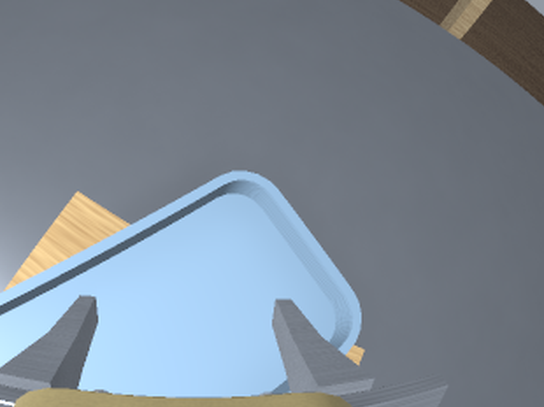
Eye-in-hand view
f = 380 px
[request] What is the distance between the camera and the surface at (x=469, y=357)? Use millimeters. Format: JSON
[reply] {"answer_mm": 332}
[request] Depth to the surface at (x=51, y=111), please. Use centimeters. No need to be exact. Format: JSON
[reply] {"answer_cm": 28}
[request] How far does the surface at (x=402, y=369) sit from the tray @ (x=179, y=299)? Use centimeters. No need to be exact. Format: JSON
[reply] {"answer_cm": 21}
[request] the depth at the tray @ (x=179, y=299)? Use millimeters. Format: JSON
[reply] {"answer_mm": 260}
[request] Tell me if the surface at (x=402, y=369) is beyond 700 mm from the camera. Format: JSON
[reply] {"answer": false}
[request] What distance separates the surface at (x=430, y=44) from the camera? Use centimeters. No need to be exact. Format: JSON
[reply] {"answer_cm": 52}
